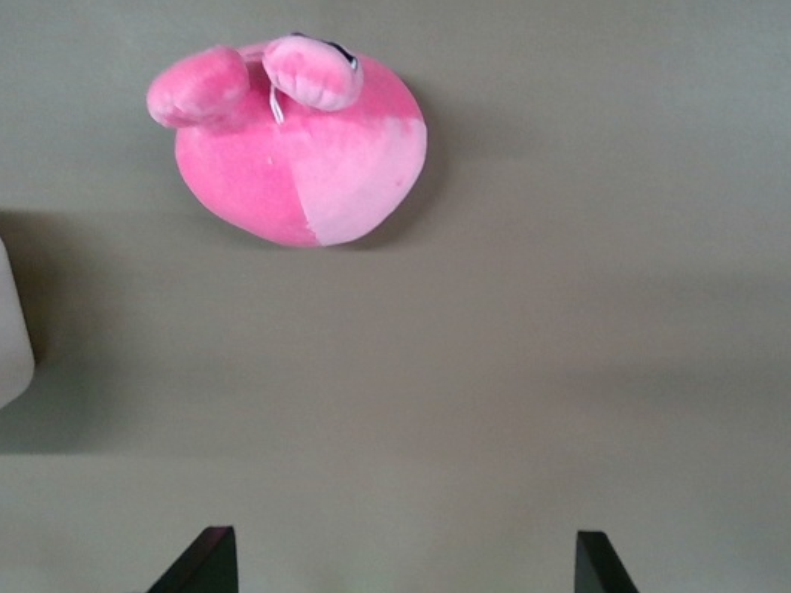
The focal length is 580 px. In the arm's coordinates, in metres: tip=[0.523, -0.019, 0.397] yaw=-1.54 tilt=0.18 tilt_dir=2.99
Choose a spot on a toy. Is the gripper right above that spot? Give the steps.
Toy: pixel (298, 139)
Where the gripper would land: (448, 272)
Offset right in the picture ≈ -0.090 m
Offset up in the picture ≈ 0.118 m
Picture right, in the arm's axes = (cos(yaw), sin(yaw)) = (cos(-1.54), sin(-1.54)) = (0.031, -1.000)
Picture up, in the arm's axes = (-sin(yaw), cos(yaw)) = (1.000, 0.031)
Move = offset right * picture right + offset up * picture up = -0.090 * (0.031, -1.000) + 0.118 * (1.000, 0.031) = (0.115, 0.094) m
New position = tip + move = (0.523, -0.019) + (0.115, 0.094) = (0.638, 0.075) m
Distance to move = sqrt(0.115^2 + 0.094^2) = 0.149 m
Lined up (within 0.02 m)? 0.149 >= 0.02, so no
